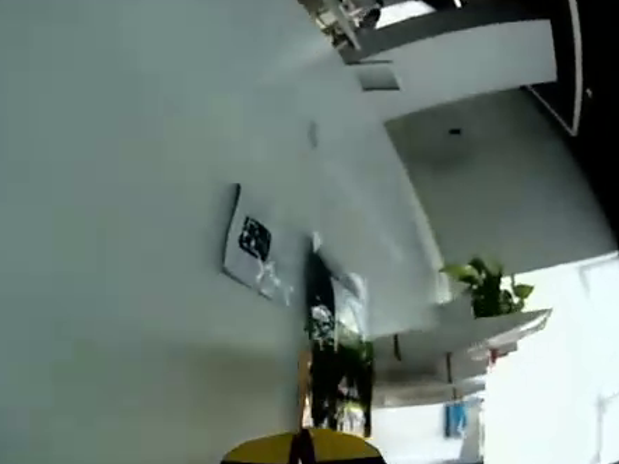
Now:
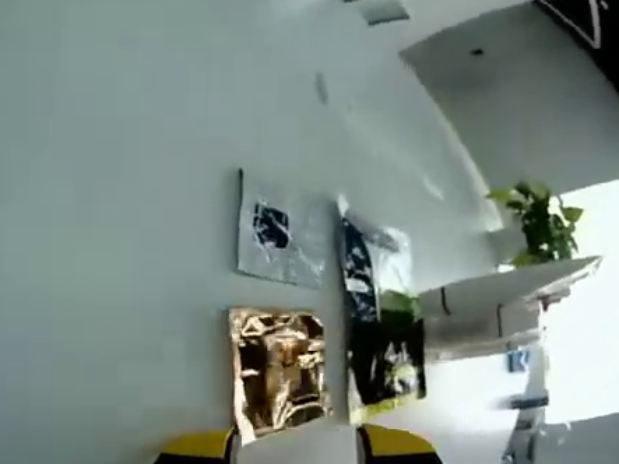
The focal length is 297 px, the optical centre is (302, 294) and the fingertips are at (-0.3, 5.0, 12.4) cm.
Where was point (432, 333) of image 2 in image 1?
[381, 376]
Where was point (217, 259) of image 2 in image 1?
[204, 261]
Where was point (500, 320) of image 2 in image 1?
[450, 367]
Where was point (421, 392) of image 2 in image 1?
[366, 430]
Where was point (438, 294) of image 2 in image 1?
[390, 340]
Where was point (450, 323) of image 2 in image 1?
[399, 368]
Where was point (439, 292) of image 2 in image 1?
[392, 338]
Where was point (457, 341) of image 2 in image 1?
[404, 385]
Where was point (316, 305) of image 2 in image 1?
[284, 322]
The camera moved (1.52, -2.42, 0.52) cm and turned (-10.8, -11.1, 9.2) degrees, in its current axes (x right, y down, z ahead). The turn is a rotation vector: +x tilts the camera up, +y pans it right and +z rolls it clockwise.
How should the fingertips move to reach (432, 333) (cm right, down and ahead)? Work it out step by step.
Same point in image 1: (381, 376)
Lens distortion: small
Corrected for the turn = (381, 376) rotated by (10.8, 11.1, -9.2) degrees = (452, 303)
Parallax in y = 303 − 333 = -30 px
Pixels from centre = 303 − 294 = 9 px
Depth = (focal length × move down − pixels from centre × move ahead) / parallax = (297 × (-2.42) − 9 × 0.52) / (-30) = (-718.74 − 4.68) / (-30) = -723.42 / (-30) = 24.1 cm
Right of the camera ≈ 11.3 cm
Down from the camera ≈ 3.4 cm
From the fingertips = (right, down, depth) − fingertips = (11.3, 3.4, 24.1) − (-0.3, 5.0, 12.4) = (11.6, -1.6, 11.7) cm
Is that point where the fingertips would close? no
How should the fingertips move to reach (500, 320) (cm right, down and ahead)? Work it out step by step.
Same point in image 1: (450, 367)
Lens distortion: noticeable, but triangulation still works here
Corrected for the turn = (450, 367) rotated by (10.8, 11.1, -9.2) degrees = (533, 283)
Parallax in y = 283 − 320 = -37 px
Pixels from centre = 283 − 294 = -11 px
Depth = (focal length × move down − pixels from centre × move ahead) / parallax = (297 × (-2.42) − (-11) × 0.52) / (-37) = (-718.74 − (-5.72)) / (-37) = -713.02 / (-37) = 19.3 cm
Right of the camera ≈ 15.4 cm
Down from the camera ≈ 2.0 cm
From the fingertips = (right, down, depth) − fingertips = (15.4, 2.0, 19.3) − (-0.3, 5.0, 12.4) = (15.7, -3.0, 6.9) cm
Is that point where the fingertips would close? no
